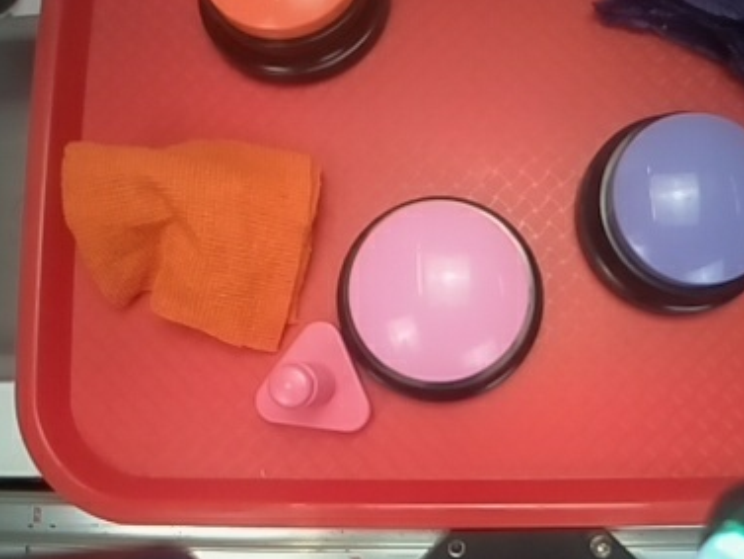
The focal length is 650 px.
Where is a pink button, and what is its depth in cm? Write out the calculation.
Position in the image: (443, 283)
Edges: (340, 298), (539, 298)
Span in pixels = 539 - 340 = 199 px
Actual span: about 7.9 cm
Depth = focal length * actual span / span in pixels = 650 * 7.9 / 199 = 25.8 cm
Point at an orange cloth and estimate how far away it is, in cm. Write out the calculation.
Position in the image: (200, 224)
Edges: (63, 210), (308, 257)
Span in pixels = sqrt((308 - 63)^2 + (257 - 210)^2) = 249 px
Actual span: about 9.5 cm
Depth = focal length * actual span / span in pixels = 650 * 9.5 / 249 = 24.8 cm
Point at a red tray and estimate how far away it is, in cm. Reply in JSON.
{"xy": [494, 85], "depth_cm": 29.1}
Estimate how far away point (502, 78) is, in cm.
29.2
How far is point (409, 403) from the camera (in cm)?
28.1
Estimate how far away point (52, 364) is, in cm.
26.8
